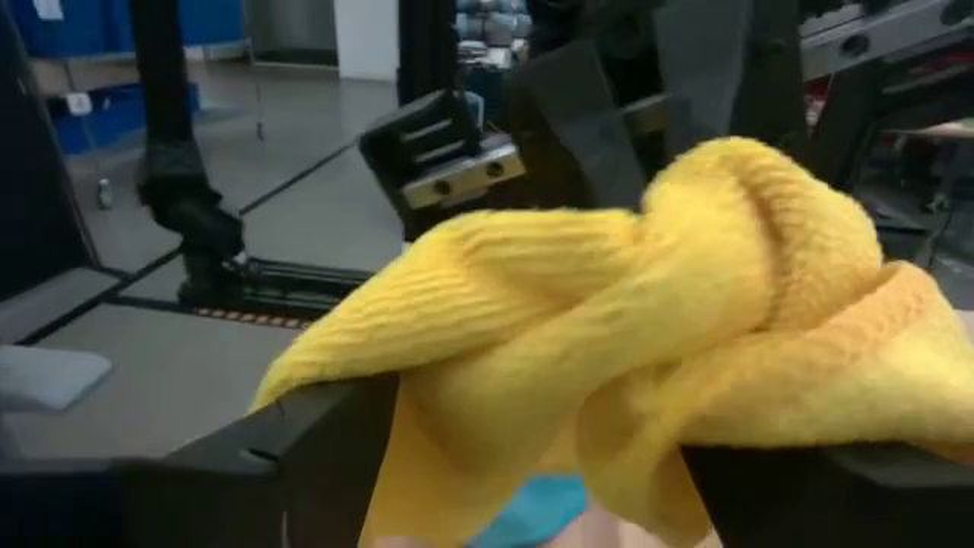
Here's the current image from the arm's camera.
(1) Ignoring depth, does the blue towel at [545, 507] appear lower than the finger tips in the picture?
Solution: Yes.
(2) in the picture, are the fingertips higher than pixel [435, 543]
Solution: Yes.
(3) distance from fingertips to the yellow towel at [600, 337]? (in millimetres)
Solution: 38 mm away.
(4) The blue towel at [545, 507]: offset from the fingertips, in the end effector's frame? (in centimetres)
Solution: In the end effector's own frame, reaching the blue towel at [545, 507] takes a move of 2.5 cm to the right, 20.1 cm down and 15.3 cm forward.
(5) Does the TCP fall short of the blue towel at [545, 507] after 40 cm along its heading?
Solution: no
